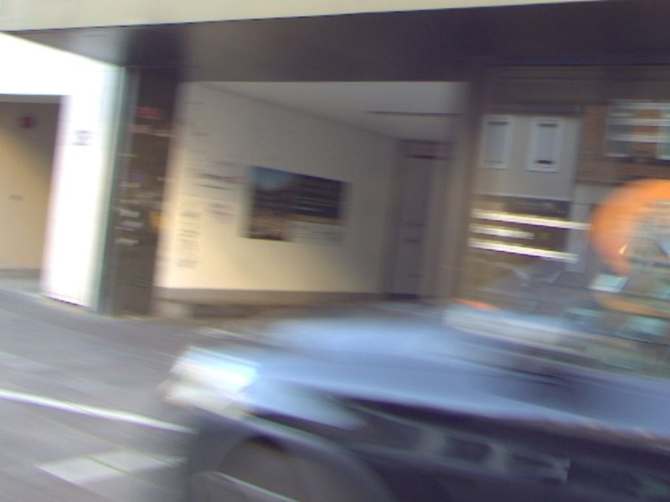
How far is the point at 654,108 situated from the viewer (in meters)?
6.89

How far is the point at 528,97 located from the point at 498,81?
0.50 m

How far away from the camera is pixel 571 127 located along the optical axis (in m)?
8.46

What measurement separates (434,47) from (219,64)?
542 cm

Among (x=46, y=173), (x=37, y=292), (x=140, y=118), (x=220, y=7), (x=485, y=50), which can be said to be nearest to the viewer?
(x=485, y=50)

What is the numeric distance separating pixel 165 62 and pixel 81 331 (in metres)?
3.40

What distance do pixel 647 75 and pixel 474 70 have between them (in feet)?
5.29

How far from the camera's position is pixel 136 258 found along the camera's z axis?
1110cm

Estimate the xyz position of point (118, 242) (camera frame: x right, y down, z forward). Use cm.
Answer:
(-255, -10, 1093)

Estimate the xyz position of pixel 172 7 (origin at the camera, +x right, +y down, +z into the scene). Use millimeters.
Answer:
(-1362, -2073, 7770)

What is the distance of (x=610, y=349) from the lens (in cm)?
240

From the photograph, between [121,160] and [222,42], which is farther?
[222,42]

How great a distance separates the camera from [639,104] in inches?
272

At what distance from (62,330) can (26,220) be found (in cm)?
590

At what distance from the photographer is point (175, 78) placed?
36.3ft

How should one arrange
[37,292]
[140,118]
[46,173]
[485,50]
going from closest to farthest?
[485,50] → [140,118] → [37,292] → [46,173]

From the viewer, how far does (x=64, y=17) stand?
8921mm

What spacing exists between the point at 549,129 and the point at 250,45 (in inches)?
208

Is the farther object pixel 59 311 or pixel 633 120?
pixel 59 311

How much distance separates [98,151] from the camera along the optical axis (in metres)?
11.3

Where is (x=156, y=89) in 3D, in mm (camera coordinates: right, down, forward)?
(-2137, -1945, 11052)

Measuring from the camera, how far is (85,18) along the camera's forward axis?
8745 millimetres

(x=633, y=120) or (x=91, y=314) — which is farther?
(x=91, y=314)
